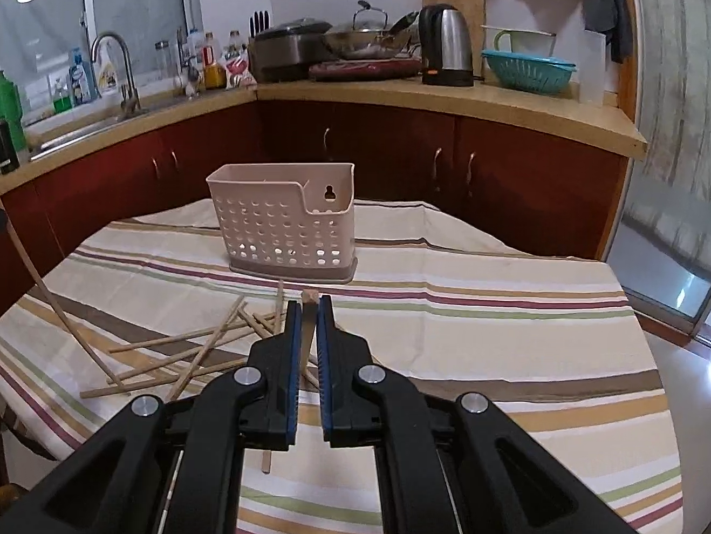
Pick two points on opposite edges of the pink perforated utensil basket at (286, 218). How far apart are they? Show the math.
Actual span ≈ 15.4 cm
Opposite edges: (280, 164), (281, 278)
Span in pixels = √((281 - 280)² + (278 - 164)²) = 114 px
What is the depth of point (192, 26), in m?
1.42
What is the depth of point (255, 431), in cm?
6.2
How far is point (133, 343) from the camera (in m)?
0.36
